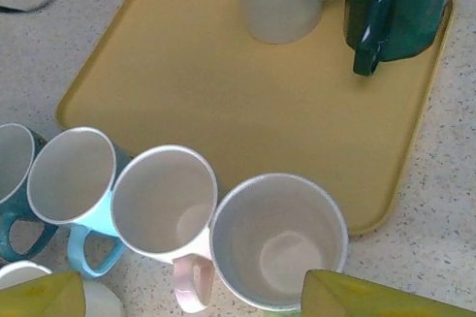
What forward distance along the tool axis separates the fingertips from the upright mugs at 166,202? Reply in plain English.
Answer:
Projected onto the approach axis, the distance from the fingertips to the upright mugs at 166,202 comes to 213 millimetres.
How far is the upright mugs at 166,202 displaced sideways from the gripper fingers? Reply in plain English.
Answer:
Laterally, the upright mugs at 166,202 lie away from the gripper tips by 20 millimetres left.
